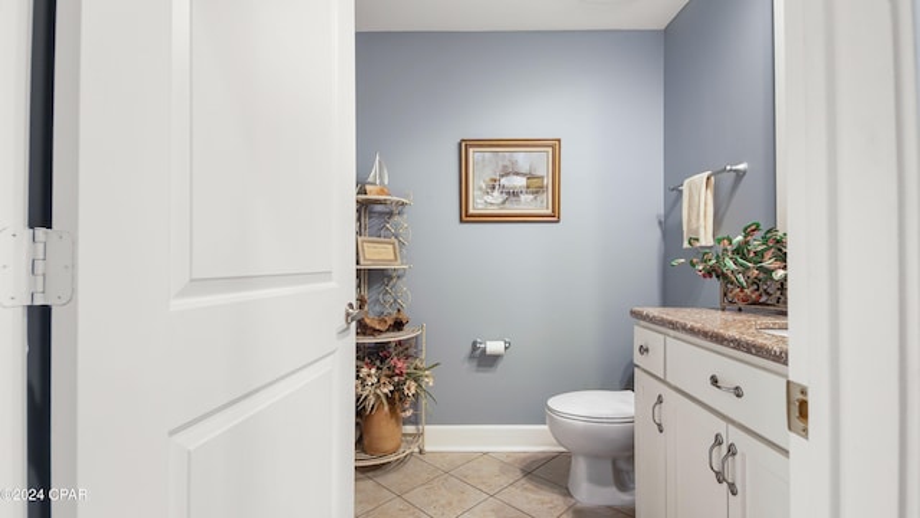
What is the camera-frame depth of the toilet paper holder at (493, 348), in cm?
238.1
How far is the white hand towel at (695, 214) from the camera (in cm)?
184.4
